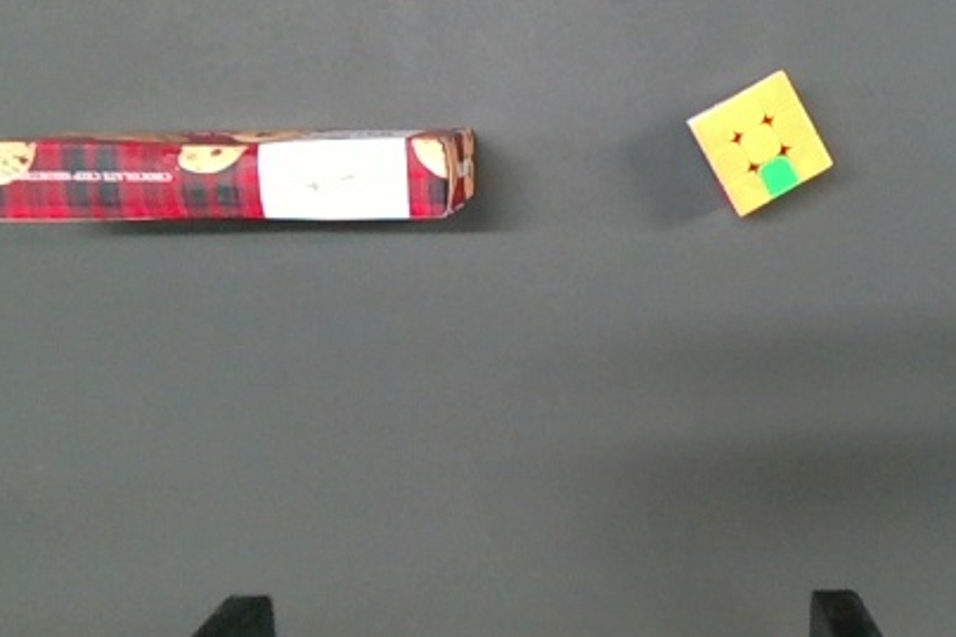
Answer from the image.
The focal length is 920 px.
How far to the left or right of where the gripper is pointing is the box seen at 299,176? 13.3 centimeters left
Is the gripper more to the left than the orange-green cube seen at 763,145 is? Yes
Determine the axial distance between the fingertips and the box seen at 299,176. 29.4 centimeters
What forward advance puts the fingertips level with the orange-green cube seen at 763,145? 32.2 centimeters
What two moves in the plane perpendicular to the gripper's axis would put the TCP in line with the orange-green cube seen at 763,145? 9.6 centimeters right, 8.0 centimeters up
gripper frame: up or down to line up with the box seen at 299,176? Up
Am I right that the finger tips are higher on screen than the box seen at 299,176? No
